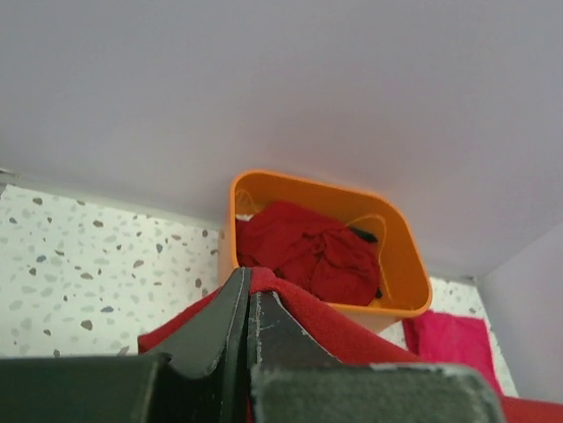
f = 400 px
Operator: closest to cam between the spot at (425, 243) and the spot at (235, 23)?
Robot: Comparing the spot at (425, 243) with the spot at (235, 23), the nearer to the camera is the spot at (235, 23).
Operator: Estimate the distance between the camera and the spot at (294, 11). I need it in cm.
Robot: The range from the camera to the spot at (294, 11) is 55.4 cm.
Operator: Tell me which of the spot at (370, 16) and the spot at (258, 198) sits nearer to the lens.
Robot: Out of the spot at (370, 16) and the spot at (258, 198), closest to the camera is the spot at (370, 16).
